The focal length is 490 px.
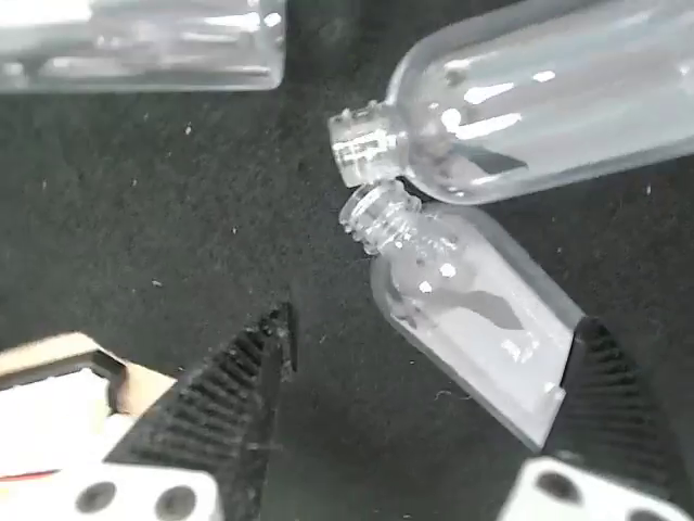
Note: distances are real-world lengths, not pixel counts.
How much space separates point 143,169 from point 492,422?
154 mm

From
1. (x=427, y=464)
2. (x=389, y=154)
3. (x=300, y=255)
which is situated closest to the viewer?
(x=389, y=154)

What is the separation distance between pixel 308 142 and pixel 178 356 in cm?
9.4

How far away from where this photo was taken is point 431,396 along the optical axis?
0.185m

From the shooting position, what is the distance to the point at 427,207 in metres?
0.138

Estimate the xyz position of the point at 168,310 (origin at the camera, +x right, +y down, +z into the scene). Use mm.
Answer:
(-61, 19, 172)

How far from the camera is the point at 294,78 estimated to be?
5.38 inches

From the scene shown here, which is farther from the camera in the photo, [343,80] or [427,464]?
[427,464]

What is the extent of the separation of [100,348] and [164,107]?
93 mm

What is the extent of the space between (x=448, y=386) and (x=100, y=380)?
130 mm

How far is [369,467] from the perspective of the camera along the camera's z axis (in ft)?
0.666

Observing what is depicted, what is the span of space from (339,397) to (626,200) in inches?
4.65

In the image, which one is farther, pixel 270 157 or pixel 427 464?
pixel 427 464

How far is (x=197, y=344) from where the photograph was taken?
0.586ft

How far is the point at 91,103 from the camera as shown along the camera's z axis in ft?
0.466

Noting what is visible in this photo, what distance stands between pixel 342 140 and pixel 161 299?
0.089 metres

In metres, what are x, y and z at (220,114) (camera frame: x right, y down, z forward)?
(-0.035, -0.041, 0.142)

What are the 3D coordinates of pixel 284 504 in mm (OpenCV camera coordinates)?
(-25, 108, 215)

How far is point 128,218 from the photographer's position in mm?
157

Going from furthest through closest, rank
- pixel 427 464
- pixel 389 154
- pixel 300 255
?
pixel 427 464
pixel 300 255
pixel 389 154

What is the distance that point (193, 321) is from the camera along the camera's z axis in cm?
17.4

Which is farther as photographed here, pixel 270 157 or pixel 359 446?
pixel 359 446

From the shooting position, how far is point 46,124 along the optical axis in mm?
145
